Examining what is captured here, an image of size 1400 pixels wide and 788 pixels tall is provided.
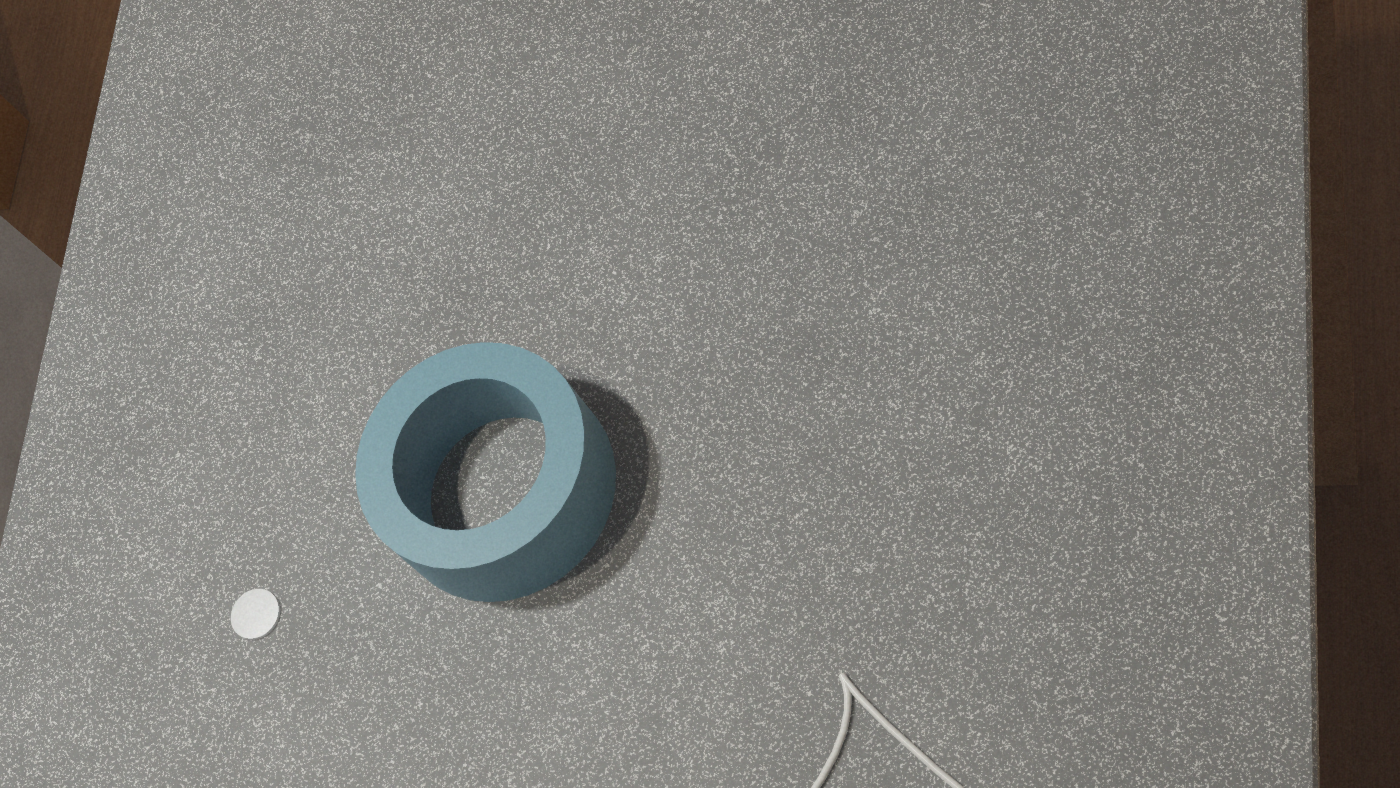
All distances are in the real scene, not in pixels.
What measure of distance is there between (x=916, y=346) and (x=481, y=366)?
0.672 feet

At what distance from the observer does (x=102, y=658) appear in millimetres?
1122

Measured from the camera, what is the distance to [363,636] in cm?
108.7

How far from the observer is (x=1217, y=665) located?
3.178ft

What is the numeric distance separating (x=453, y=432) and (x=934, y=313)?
0.240m

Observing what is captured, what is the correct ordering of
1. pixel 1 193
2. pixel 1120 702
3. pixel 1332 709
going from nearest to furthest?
1. pixel 1120 702
2. pixel 1332 709
3. pixel 1 193

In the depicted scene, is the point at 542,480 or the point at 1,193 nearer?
the point at 542,480

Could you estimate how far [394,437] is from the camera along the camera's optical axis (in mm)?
1070

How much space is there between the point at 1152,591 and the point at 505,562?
0.289m

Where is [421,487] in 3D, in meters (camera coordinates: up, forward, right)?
(-0.045, 1.096, -0.134)

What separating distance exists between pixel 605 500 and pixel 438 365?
0.335 ft

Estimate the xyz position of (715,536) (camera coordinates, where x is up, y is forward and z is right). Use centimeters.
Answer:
(-6.6, 105.7, 0.7)

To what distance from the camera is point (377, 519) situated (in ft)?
3.460

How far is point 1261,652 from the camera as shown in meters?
0.966

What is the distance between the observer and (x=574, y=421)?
1046 millimetres

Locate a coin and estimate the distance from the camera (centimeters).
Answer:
[255, 614], 110.5 centimeters

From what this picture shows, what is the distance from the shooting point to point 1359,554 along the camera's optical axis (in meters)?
1.864
